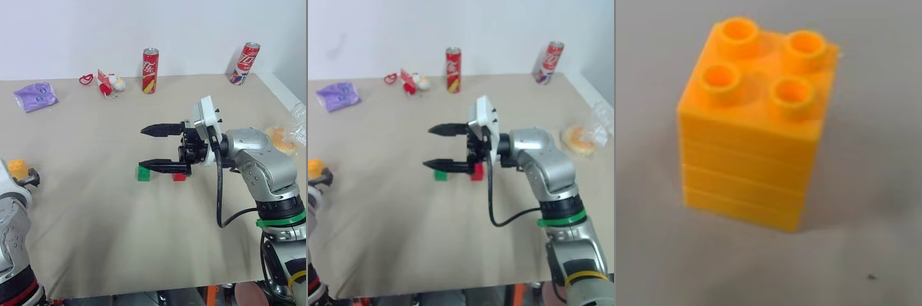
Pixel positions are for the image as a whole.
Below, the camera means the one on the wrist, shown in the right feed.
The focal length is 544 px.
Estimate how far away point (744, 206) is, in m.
0.143
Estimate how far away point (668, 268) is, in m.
0.140
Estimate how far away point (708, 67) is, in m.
0.125
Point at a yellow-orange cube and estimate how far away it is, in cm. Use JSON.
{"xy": [757, 124], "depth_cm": 12.0}
